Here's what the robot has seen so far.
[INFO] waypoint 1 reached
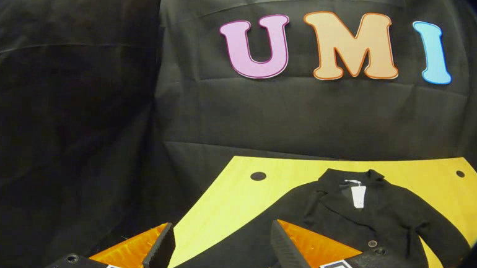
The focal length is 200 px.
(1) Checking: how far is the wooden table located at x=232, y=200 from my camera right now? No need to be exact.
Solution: ~523 millimetres.
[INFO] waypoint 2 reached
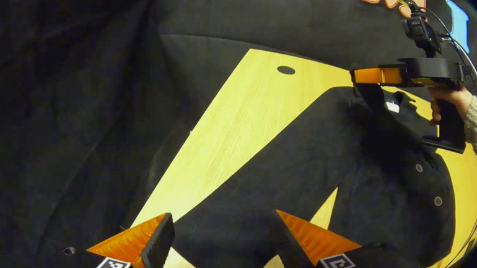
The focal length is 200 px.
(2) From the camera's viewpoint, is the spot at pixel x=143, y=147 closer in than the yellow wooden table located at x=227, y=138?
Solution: No.
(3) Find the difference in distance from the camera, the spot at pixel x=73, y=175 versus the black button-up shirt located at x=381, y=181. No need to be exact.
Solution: ~84 millimetres.
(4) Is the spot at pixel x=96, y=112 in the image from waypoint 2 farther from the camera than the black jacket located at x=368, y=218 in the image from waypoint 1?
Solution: Yes.
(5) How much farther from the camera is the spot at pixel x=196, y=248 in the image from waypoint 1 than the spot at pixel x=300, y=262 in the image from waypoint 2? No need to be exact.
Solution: 283 millimetres.
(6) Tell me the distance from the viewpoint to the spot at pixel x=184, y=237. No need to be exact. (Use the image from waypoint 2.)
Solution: ~200 millimetres.
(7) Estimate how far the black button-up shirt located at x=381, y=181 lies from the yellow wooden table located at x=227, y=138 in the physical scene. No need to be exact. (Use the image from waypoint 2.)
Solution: ~287 millimetres.
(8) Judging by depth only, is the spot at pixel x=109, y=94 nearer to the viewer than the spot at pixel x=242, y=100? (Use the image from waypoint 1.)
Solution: Yes.
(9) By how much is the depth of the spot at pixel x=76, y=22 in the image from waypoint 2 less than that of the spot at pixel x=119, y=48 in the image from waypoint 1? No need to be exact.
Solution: 335 millimetres.
